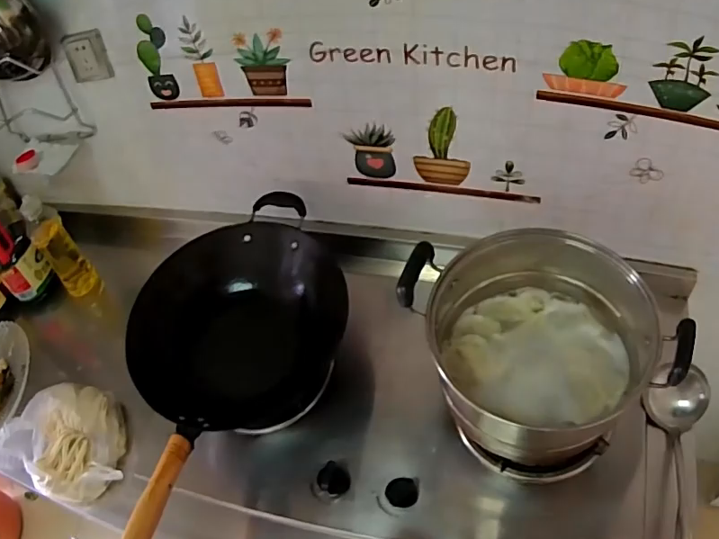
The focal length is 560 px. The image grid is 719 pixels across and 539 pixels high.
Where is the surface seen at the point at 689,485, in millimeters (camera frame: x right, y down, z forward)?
(400, 271, 561)

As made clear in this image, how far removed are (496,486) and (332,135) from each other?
0.55 m

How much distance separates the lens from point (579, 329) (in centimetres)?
64.9

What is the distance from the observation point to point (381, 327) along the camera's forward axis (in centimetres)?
91.2

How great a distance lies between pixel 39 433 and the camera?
74.5cm

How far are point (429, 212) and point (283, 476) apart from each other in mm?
434

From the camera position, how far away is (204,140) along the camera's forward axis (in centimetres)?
81.1

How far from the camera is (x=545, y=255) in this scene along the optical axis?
0.65 m

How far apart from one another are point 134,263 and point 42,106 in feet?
1.90

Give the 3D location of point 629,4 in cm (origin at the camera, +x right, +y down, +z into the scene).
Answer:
(26.1, -28.6, 48.3)

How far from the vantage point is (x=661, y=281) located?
752 millimetres

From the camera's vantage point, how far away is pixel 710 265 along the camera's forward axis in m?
0.72

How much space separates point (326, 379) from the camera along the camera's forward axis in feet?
2.42

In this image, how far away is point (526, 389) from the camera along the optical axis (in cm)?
61.3

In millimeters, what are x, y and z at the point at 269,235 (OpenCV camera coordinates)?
(-126, -48, 765)
